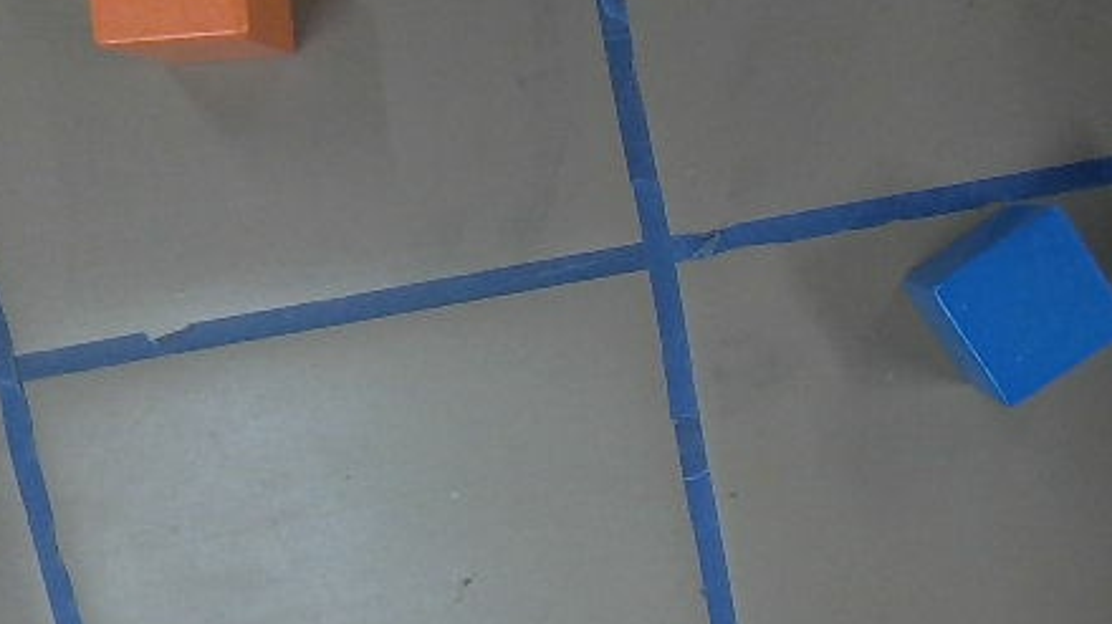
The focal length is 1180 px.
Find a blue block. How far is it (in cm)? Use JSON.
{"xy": [1019, 304], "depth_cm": 38.0}
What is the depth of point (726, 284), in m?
0.429
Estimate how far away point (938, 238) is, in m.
0.427
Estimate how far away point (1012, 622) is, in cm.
45.1
